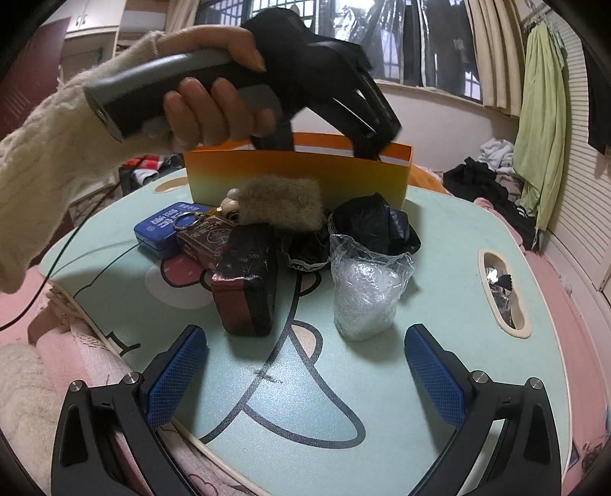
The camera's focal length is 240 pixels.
Between the brown card pack and the image centre, which has the larger pixel x-coordinate, the object or the centre? Format: JSON
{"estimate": "the centre"}
Which side of centre, left or right, is the only one the part of the blue tin seen at (x=167, y=226) is absent from? Format: JSON
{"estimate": "right"}
